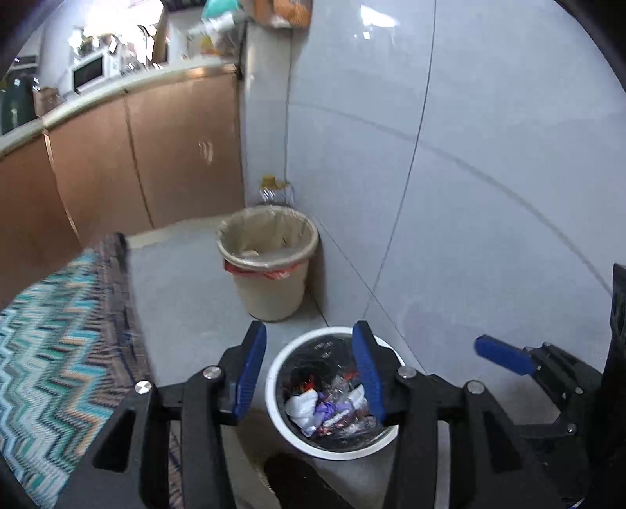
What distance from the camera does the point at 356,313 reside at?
551 mm

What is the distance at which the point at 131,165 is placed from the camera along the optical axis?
713 mm

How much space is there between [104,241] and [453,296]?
18.70 inches

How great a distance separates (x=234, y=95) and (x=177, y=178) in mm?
409

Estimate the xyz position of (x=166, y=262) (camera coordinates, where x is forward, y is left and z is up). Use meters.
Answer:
(0.910, 0.624, 0.003)

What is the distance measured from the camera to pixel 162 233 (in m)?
0.976

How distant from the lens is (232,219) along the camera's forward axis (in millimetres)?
673

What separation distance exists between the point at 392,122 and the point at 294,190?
1.716ft

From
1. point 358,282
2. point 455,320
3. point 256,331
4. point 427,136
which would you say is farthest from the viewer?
point 358,282

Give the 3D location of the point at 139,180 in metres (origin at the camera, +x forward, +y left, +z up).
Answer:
(0.771, 0.708, 0.346)

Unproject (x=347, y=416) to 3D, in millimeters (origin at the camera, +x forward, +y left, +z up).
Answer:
(405, -74, -303)

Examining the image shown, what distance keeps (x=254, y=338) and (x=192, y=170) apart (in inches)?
38.59

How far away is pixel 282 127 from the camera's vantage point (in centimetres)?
72.5

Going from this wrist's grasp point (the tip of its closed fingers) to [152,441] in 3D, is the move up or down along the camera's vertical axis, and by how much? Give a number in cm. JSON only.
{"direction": "down", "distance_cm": 1.9}

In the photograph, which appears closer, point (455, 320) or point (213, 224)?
point (455, 320)

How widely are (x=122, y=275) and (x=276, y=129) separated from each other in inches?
27.44

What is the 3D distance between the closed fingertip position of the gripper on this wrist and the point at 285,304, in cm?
58.4

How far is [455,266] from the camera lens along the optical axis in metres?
0.259

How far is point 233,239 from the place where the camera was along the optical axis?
0.683 metres

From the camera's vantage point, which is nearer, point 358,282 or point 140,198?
point 358,282

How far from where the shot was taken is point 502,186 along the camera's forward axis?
172 millimetres

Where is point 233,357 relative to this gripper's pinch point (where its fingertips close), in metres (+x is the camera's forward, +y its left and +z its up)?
(-0.043, 0.030, -0.003)

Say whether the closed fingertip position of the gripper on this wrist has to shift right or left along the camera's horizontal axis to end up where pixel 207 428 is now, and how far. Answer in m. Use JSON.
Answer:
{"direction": "left", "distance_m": 0.029}

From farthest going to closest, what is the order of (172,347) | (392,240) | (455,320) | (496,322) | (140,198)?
(140,198), (172,347), (392,240), (455,320), (496,322)

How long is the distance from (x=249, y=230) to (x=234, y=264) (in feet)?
0.607

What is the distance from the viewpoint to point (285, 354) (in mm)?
391
